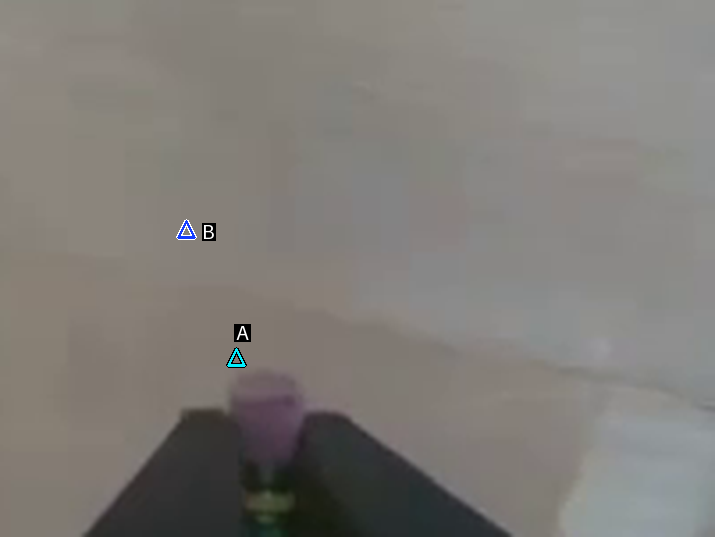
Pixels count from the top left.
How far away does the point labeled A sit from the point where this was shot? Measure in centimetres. Depth: 12.3 cm.
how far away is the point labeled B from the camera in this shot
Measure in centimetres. The point labeled B sits about 11.8 cm away.
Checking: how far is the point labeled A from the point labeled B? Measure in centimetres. roughly 1.5 cm
